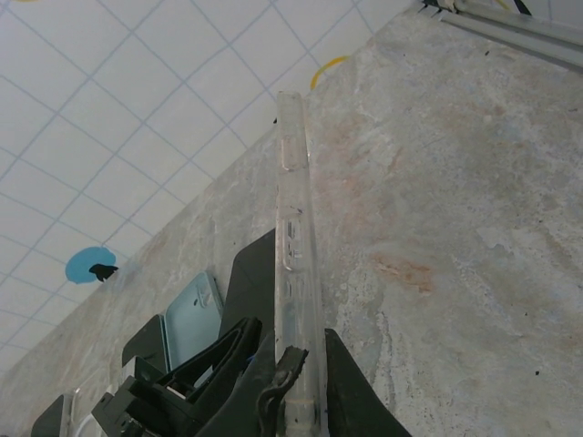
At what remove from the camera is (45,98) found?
408 millimetres

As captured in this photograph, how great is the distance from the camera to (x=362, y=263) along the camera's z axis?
282mm

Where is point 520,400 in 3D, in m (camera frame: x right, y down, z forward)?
(0.115, 0.093, 0.180)

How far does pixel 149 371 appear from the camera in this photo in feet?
0.93

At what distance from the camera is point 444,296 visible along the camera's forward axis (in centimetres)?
23.0

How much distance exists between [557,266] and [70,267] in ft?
2.04

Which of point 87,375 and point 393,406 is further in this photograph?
point 87,375

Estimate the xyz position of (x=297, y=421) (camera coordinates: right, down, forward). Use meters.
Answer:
(0.000, 0.041, 0.071)

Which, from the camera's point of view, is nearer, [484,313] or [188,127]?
[484,313]

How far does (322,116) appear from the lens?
418 millimetres

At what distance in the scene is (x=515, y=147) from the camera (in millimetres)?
251

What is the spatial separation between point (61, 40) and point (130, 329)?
34.1 cm

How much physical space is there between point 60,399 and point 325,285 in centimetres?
39.4

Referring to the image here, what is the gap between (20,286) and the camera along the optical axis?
0.56 m

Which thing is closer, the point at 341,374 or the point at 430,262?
the point at 341,374

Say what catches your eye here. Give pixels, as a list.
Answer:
- clear case (291, 209)

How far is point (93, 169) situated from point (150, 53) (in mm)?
175

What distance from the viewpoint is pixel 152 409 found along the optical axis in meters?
0.20
